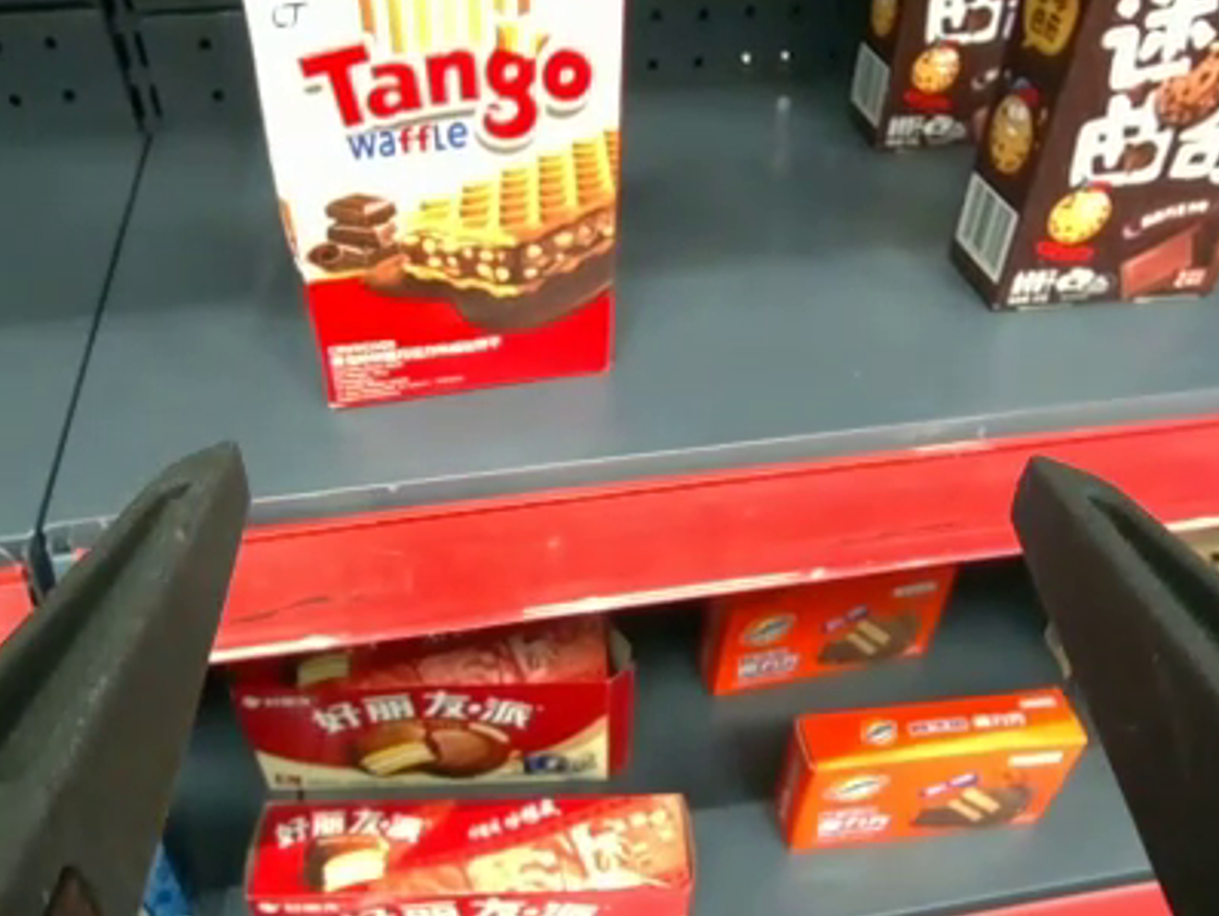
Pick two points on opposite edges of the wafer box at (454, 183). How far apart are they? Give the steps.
Actual size ~ 9.8 cm
Endpoints: (274, 183), (620, 183)
Size in the image = 620 - 274 = 346 px
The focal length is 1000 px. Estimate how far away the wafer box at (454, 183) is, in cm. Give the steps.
Depth = focal length * actual size / size in the image = 1000 * 9.8 / 346 = 28.3 cm
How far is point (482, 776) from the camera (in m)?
0.64
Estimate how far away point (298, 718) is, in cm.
60.9
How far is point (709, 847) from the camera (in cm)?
62.5
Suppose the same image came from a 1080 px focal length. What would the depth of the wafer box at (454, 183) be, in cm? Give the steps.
Depth = focal length * actual size / size in the image = 1080 * 9.8 / 346 = 30.6 cm
